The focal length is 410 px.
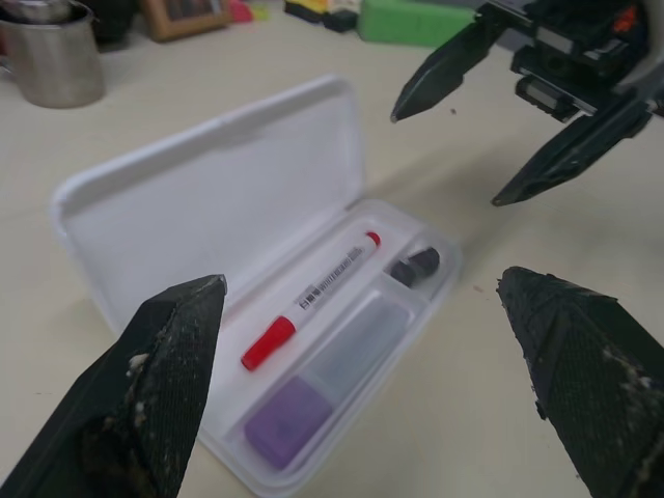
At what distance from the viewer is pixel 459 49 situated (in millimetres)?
214

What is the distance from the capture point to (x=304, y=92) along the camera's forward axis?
0.243 metres

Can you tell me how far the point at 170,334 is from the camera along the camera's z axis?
70 millimetres

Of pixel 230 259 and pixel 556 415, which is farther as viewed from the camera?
pixel 230 259

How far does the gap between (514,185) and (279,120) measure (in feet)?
0.439

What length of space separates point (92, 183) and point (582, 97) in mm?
219

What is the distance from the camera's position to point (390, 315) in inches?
10.00

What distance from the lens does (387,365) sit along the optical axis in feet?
0.760

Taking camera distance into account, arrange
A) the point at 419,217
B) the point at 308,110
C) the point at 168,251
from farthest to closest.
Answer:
the point at 419,217 > the point at 308,110 > the point at 168,251

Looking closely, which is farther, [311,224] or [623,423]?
[311,224]

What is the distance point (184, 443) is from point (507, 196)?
15.6 cm

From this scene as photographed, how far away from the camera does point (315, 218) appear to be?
28.1cm

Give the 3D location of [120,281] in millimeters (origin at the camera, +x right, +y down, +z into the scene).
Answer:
(-96, 14, 186)

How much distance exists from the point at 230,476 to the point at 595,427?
16.3 cm

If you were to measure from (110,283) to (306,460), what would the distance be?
0.121 m

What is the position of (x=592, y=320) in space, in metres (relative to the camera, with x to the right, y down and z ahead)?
(0.044, 0.012, 0.070)

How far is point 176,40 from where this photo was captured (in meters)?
0.520

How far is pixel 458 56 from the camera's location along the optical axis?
0.708 feet

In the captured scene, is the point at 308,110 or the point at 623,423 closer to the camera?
the point at 623,423

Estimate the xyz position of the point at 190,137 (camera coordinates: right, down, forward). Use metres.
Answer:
(-0.067, -0.054, 0.195)

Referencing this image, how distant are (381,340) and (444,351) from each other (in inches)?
1.54

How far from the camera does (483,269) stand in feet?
0.981

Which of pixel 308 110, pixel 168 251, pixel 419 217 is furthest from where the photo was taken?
pixel 419 217
